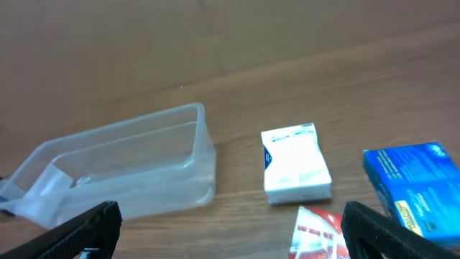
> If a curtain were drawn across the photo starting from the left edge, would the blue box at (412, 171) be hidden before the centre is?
no
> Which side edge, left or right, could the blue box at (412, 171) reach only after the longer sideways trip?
left
